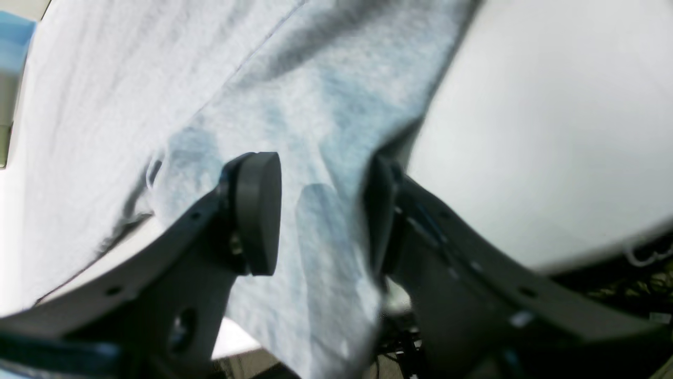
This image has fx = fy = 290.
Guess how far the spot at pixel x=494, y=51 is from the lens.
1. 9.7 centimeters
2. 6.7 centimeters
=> 1. 9.7 centimeters
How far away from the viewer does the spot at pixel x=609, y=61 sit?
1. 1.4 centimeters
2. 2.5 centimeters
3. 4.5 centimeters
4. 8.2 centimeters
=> 4. 8.2 centimeters
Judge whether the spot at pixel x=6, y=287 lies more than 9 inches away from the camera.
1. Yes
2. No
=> 1. Yes
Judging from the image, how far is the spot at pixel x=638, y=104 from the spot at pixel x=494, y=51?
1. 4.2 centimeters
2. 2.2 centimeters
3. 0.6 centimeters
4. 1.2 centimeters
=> 1. 4.2 centimeters
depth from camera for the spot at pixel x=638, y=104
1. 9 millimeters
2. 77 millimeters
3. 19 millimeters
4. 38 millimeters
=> 2. 77 millimeters
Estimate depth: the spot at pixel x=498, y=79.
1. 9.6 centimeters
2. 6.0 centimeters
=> 1. 9.6 centimeters
